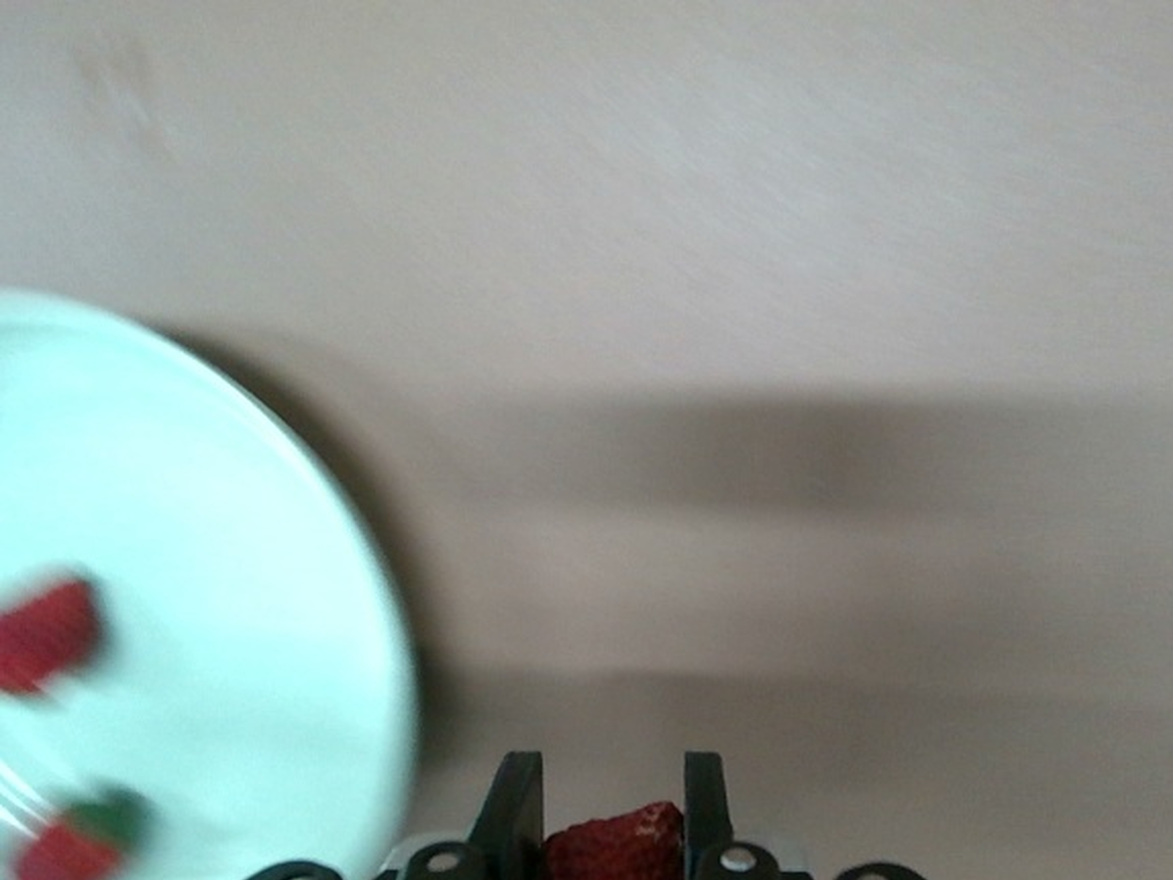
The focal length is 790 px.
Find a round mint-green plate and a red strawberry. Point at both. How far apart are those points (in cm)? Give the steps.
Round mint-green plate: at (241, 695), depth ≈ 23.8 cm
Red strawberry: at (52, 631), depth ≈ 22.6 cm
Offset in the image plane ≈ 5.3 cm
Depth offset = 23.8 - 22.6 = 1.2 cm
Distance = √(offset in the image plane² + depth offset²) = √(5.3² + 1.2²) = 5.4 cm
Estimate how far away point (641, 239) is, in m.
0.20
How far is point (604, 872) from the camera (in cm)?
13.8
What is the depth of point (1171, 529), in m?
0.19
